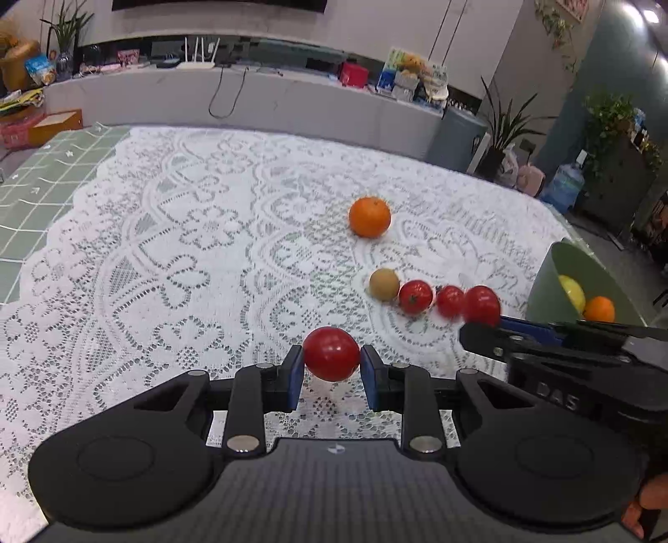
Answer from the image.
For the matte tan round fruit near x=384, y=284, the width is 0.026 m.
The width of the dimpled round orange near x=370, y=217 is 0.045 m.
Between the dimpled round orange near x=370, y=217 and the matte tan round fruit near x=384, y=284, the greater distance from the camera belongs to the dimpled round orange.
